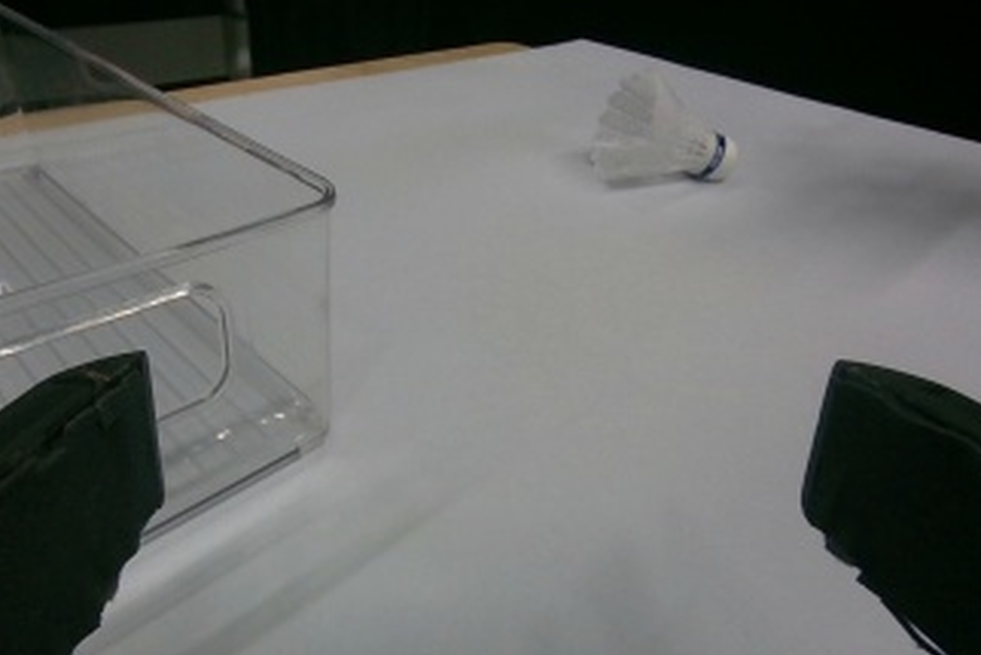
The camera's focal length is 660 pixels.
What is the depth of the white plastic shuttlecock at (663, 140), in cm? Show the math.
True size ≈ 5.1 cm
Edge pixels: (662, 80), (664, 174)
Size in pixels = √((664 - 662)² + (174 - 80)²) = 94 px
Distance = focal length × true size / size in pixels = 660 × 5.1 / 94 = 35.8 cm
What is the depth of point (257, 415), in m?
0.18
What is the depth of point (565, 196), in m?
0.36
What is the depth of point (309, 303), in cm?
16.5
